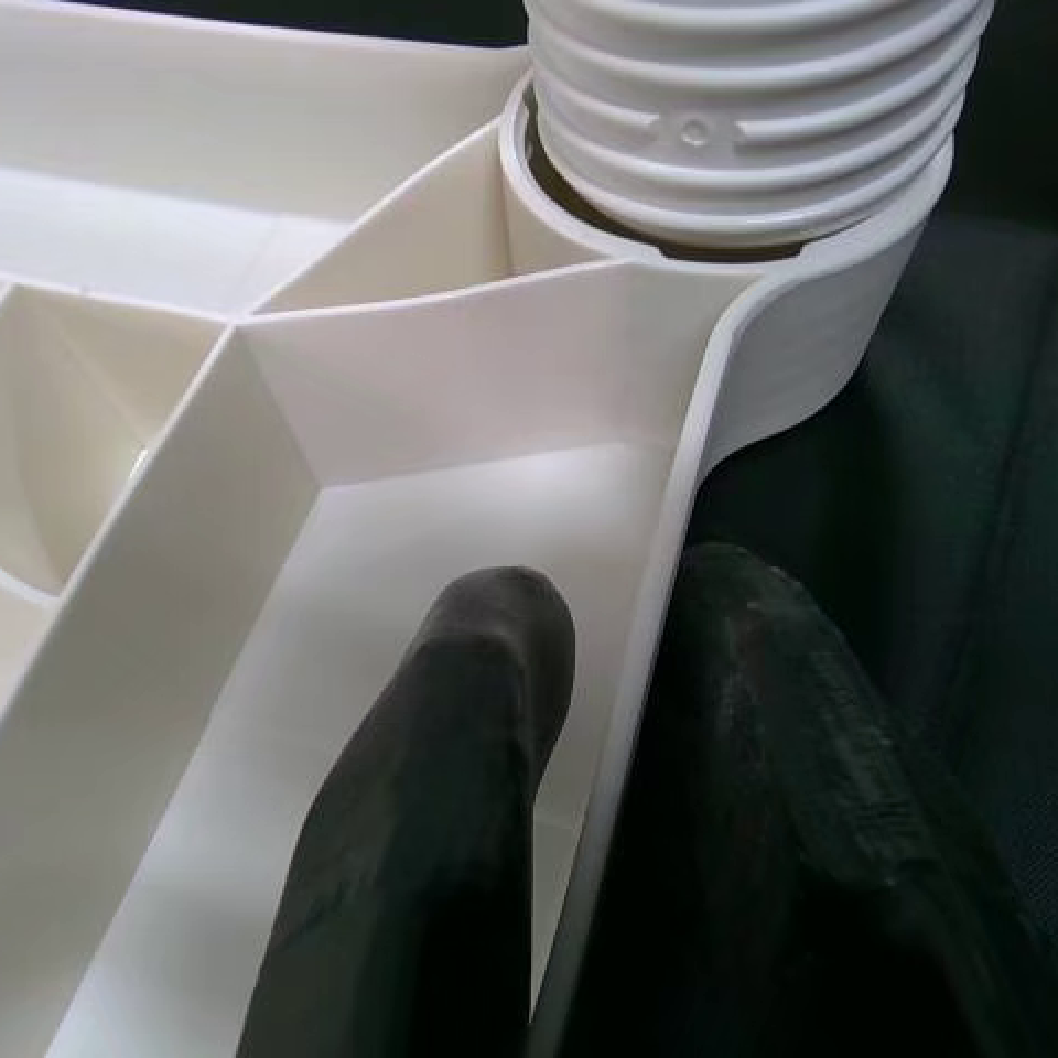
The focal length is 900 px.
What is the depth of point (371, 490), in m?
0.15
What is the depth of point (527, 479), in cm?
14.5
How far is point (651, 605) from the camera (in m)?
0.08
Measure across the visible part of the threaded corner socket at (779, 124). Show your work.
Real size: about 4.8 cm
Edges: (534, 124), (953, 124)
Size in the image = 953 - 534 = 419 px
